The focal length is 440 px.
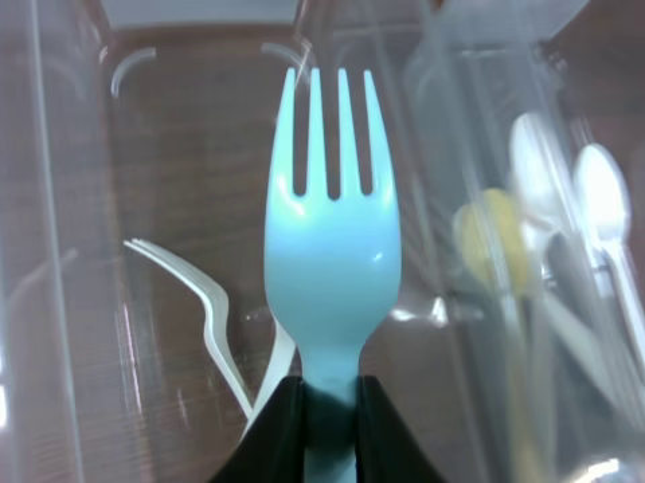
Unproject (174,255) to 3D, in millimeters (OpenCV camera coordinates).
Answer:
(-69, 7, 205)

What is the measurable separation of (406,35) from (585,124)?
128 mm

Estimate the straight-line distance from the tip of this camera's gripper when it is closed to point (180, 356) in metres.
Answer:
0.122

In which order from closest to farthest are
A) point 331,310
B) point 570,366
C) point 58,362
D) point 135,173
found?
1. point 331,310
2. point 58,362
3. point 135,173
4. point 570,366

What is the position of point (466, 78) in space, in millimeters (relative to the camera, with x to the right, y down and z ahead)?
(87, -98, 258)

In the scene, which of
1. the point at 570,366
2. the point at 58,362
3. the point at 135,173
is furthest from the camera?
the point at 570,366

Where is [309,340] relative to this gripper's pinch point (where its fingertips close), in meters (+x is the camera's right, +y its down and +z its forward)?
(-0.004, -0.013, -0.005)

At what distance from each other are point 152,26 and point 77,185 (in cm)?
9.0

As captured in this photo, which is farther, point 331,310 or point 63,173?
point 63,173

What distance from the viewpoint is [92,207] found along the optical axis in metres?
0.203

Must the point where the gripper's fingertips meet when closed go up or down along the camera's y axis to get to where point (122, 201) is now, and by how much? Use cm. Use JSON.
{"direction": "up", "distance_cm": 5.3}

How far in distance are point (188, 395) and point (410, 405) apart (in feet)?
0.345

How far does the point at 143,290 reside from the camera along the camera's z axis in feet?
0.655

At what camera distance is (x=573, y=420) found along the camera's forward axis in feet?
0.749

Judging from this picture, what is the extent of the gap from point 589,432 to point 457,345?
89mm

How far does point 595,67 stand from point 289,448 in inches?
12.72

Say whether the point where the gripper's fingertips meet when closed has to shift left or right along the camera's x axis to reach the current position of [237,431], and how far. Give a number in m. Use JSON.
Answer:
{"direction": "left", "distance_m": 0.040}

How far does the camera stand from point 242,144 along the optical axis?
0.223m

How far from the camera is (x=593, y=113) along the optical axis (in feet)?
0.904

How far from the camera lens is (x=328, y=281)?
3.57 inches

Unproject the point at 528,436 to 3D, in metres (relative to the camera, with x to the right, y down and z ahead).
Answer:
(0.107, 0.102, 0.222)

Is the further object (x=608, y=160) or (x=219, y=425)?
(x=608, y=160)

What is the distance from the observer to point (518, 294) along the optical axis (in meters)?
0.229

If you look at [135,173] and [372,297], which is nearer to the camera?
[372,297]

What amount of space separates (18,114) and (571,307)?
298 millimetres

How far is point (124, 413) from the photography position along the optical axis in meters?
0.188

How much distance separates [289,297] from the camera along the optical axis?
0.092 metres
